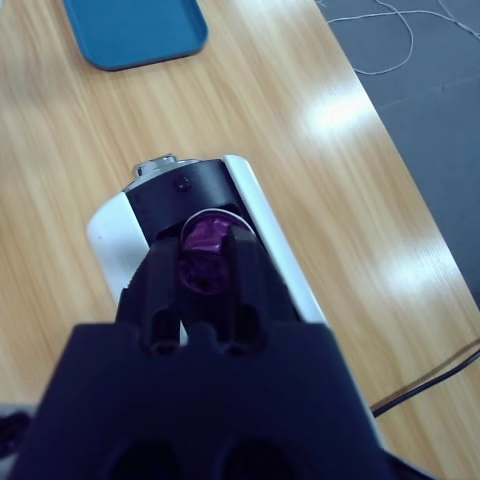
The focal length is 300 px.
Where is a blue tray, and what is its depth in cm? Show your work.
Position in the image: (122, 34)
Endpoints: (75, 35), (207, 35)
Apparent size = 207 - 75 = 132 px
True size ≈ 16.9 cm
Distance = focal length × true size / apparent size = 300 × 16.9 / 132 = 38.4 cm
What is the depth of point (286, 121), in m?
0.397
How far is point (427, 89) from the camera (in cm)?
138.4
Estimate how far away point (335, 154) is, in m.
0.400
